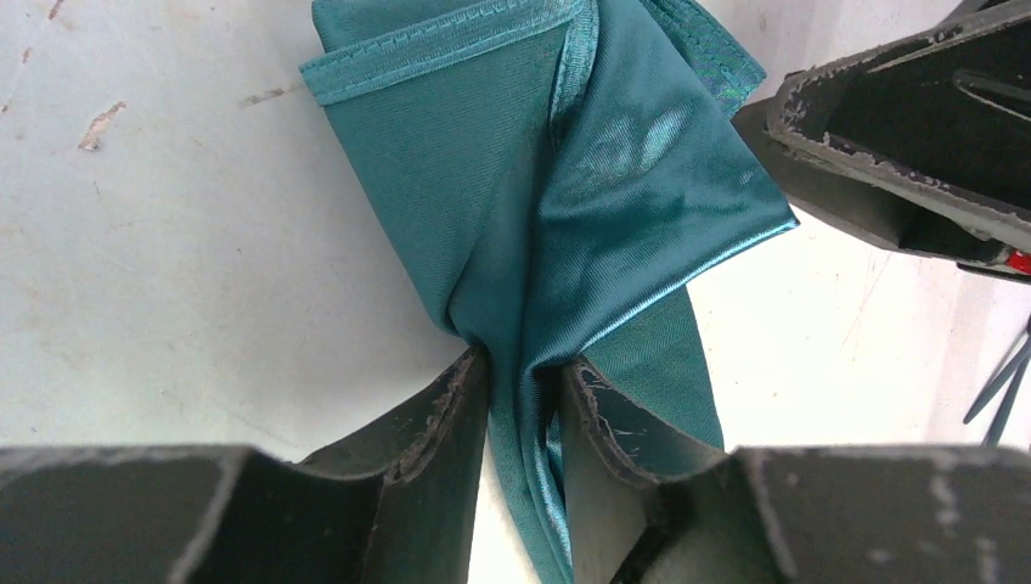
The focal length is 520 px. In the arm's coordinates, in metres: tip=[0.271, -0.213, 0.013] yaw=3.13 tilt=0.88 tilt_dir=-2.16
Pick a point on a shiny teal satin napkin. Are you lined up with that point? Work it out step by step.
Shiny teal satin napkin: pixel (567, 183)
Spot straight below the gripper: (512, 356)
Error right in the picture ≈ 0.009 m
Error up in the picture ≈ 0.048 m
Picture right, in the arm's axes = (cos(yaw), sin(yaw)) = (cos(3.13), sin(3.13)) = (-1.000, 0.012)
Picture up, in the arm's axes = (-sin(yaw), cos(yaw)) = (-0.012, -1.000)
Move = error right × picture right + error up × picture up = 0.009 × (-1.000, 0.012) + 0.048 × (-0.012, -1.000) = (-0.010, -0.048) m
New position = tip + move = (0.271, -0.213) + (-0.010, -0.048) = (0.261, -0.261) m
Distance to move = √((-0.010)² + (-0.048)²) = 0.049 m
Lined up (within 0.02 m)? 0.049 ≥ 0.02, so no
